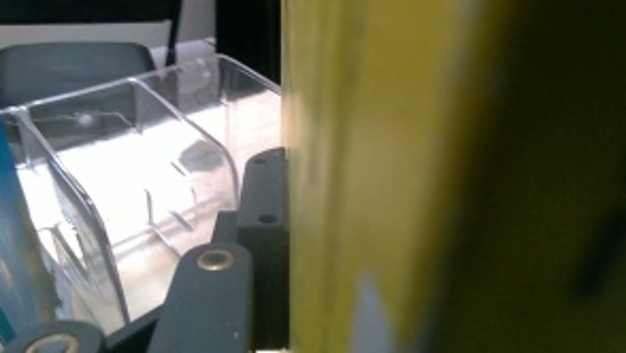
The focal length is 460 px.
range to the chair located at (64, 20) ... 0.89 metres.
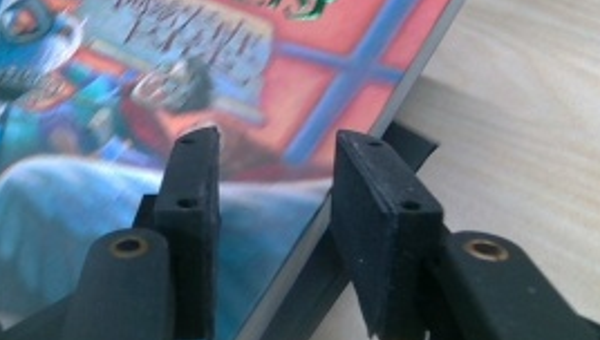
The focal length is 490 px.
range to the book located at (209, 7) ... 0.14 metres.
